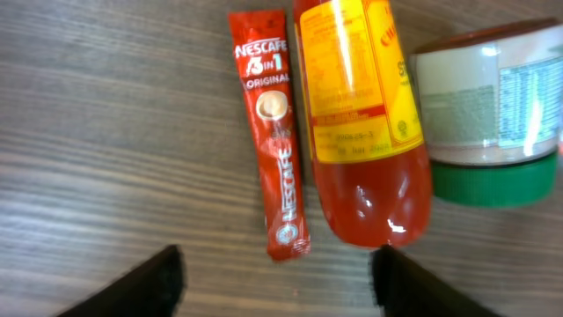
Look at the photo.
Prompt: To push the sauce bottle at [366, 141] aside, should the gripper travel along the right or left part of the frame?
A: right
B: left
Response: A

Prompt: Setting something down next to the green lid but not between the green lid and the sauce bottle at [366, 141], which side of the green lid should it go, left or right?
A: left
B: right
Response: B

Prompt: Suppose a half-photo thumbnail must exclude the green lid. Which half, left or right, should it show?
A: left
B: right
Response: A

